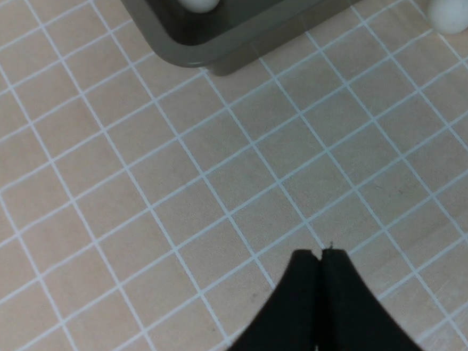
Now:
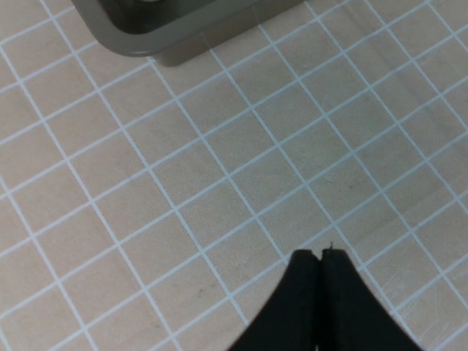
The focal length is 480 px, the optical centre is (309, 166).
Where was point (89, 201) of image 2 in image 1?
[148, 207]
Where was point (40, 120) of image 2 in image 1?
[101, 130]
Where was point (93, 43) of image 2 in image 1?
[150, 55]
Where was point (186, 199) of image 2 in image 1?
[238, 205]
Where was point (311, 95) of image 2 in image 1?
[359, 99]
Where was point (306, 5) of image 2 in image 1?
[353, 9]
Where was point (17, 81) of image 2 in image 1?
[79, 94]
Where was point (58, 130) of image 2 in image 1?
[118, 140]
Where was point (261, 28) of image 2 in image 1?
[308, 35]
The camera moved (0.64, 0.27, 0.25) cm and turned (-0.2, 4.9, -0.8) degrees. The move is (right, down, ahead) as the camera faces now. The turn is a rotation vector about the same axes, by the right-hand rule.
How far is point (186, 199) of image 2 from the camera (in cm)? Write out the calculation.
Match in image 1: (238, 205)
Lens distortion: small
With the camera's turn undone = (238, 205) rotated by (0.2, -4.9, 0.8) degrees = (195, 203)
Parallax in x = 195 − 186 = 9 px, too small to triangulate
Depth ≈ 37.3 cm
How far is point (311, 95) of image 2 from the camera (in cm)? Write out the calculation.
Match in image 1: (359, 99)
Lens distortion: small
With the camera's turn undone = (359, 99) rotated by (0.2, -4.9, 0.8) degrees = (319, 98)
Parallax in x = 319 − 311 = 8 px, too small to triangulate
Depth ≈ 40.6 cm
